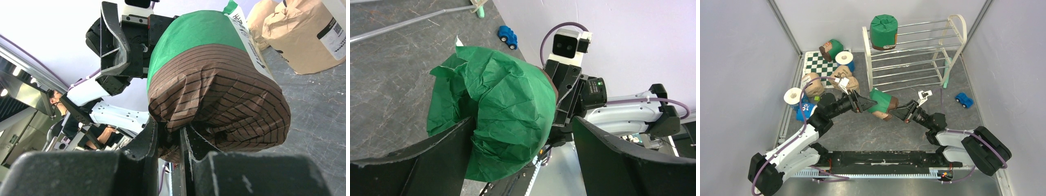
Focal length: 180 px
the depth at the brown striped wrap located at (x=220, y=102) in cm? Leave out the unit. 11.1
the depth at the point at (x=13, y=44) in cm? Leave out the unit. 70.1
the depth at the point at (x=248, y=98) in cm? Leave out the unit. 10.6
the depth at the point at (x=229, y=57) in cm? Leave out the unit. 11.1
